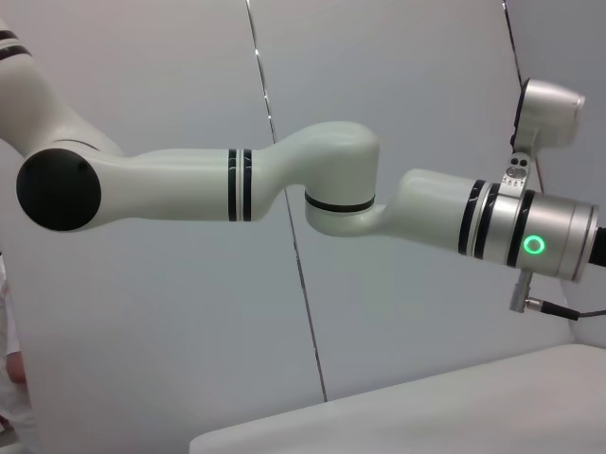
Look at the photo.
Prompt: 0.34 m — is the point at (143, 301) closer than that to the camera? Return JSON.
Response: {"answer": false}

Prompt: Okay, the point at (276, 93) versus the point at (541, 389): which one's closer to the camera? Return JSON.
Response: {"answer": "point at (541, 389)"}

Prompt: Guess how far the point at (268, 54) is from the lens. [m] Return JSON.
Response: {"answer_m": 0.865}

